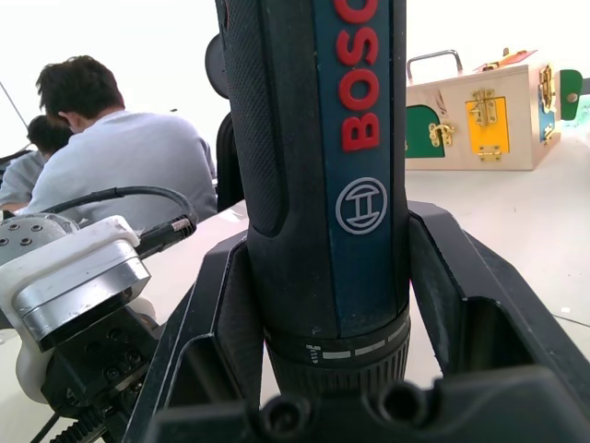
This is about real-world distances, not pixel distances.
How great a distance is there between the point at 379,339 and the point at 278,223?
3.6cm

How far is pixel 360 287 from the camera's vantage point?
0.07 m

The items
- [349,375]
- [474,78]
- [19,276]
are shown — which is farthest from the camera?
[474,78]

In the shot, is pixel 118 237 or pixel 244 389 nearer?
pixel 244 389

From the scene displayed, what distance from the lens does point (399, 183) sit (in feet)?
0.24

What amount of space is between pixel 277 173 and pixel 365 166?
0.054ft

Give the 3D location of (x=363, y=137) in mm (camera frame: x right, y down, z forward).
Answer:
(12, -15, 65)

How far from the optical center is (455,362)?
64mm

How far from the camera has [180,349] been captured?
60 mm

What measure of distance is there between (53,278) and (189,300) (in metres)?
0.07

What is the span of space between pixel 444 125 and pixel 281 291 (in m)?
0.46

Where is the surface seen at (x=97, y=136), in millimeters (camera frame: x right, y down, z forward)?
(-467, -195, 844)

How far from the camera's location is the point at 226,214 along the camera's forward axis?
2.077ft

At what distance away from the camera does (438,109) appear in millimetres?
466

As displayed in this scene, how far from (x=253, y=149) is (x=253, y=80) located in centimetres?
1.2

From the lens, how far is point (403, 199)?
7.6 cm

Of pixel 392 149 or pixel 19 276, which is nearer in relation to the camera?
pixel 392 149

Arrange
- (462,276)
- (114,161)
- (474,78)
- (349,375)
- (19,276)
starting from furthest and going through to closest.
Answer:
(114,161)
(474,78)
(19,276)
(349,375)
(462,276)

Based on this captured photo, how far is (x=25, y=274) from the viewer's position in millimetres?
115

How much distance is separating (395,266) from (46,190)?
37.30 inches

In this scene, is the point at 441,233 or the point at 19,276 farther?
the point at 19,276

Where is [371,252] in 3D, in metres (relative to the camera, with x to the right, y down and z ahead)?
(0.015, 0.007, 0.073)

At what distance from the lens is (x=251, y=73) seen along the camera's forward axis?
2.50 inches
